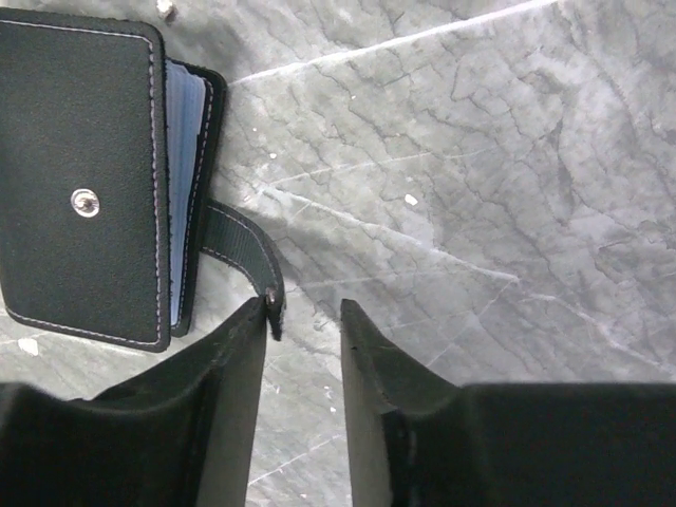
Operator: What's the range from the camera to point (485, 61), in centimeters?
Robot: About 13.5 cm
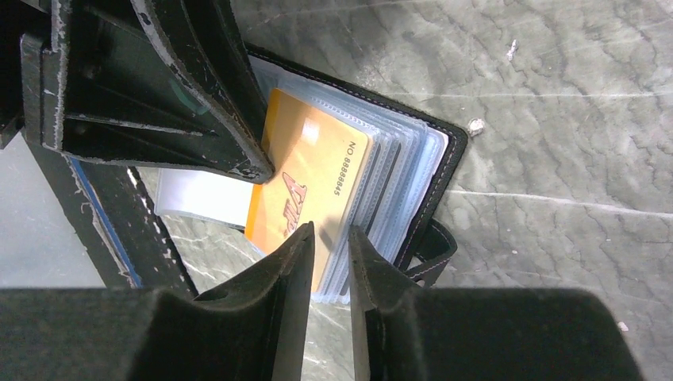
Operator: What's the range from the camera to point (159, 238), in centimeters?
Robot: About 26.0 cm
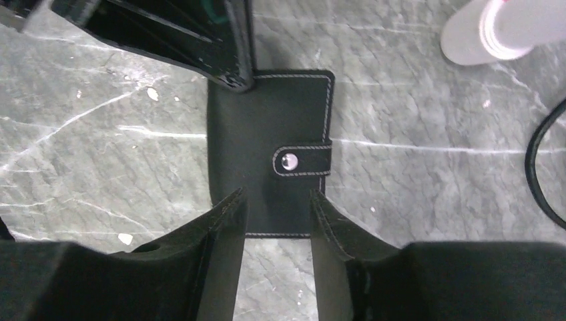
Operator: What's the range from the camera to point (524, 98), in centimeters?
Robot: About 20.1 cm
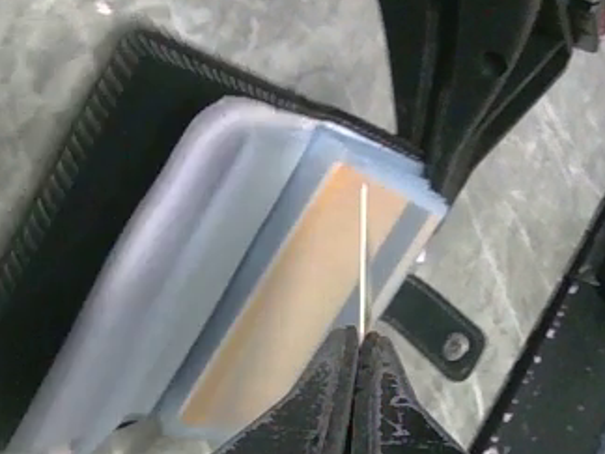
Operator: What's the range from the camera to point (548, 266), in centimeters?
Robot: About 41.5 cm
